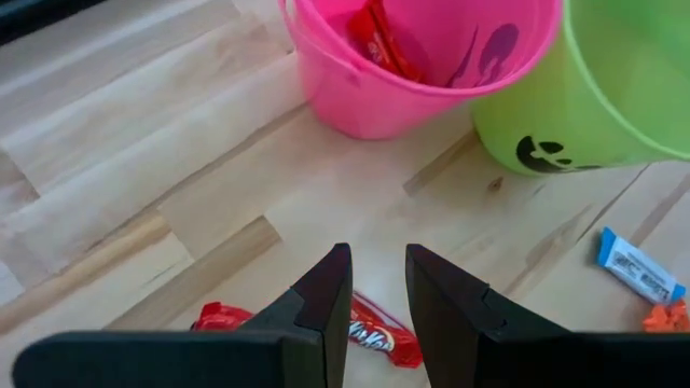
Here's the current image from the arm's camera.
If the robot must leave behind whichever item appears nearer the bottom of the photo, which of the red candy seen at column 371, row 331 or the pink cup seen at column 432, row 54 does it take?
=> The pink cup.
Reading the image line by line, starting at the top like a page of text, which of the red candy seen at column 371, row 331 or the pink cup seen at column 432, row 54 comes earlier?
=> The pink cup.
